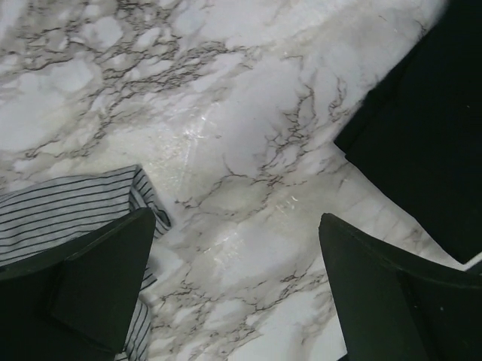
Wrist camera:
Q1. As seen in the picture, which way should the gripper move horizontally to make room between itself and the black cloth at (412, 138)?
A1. left

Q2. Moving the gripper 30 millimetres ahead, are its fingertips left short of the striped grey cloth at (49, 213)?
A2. Yes.

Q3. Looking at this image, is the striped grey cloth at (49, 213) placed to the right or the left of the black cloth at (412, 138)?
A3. left

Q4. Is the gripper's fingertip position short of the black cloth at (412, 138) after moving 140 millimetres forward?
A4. No.

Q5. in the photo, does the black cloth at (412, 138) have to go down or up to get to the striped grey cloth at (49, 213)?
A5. down

